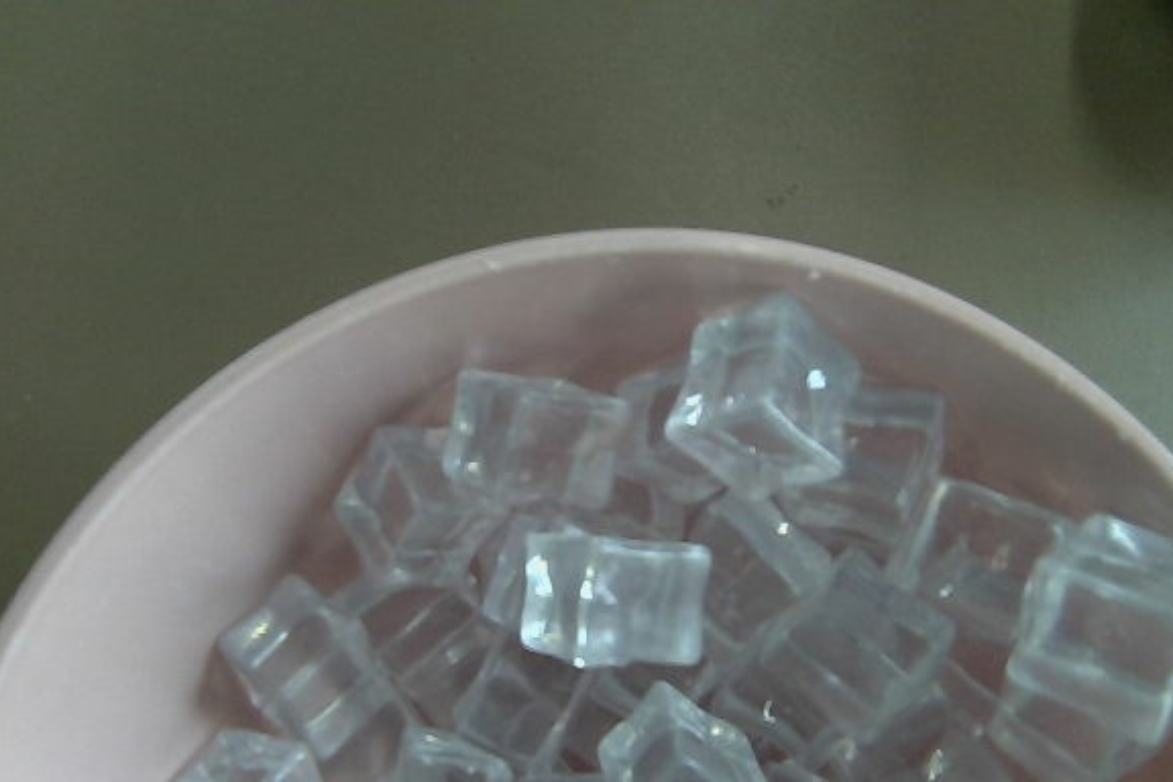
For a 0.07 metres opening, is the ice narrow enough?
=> yep
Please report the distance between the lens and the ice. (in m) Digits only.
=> 0.161
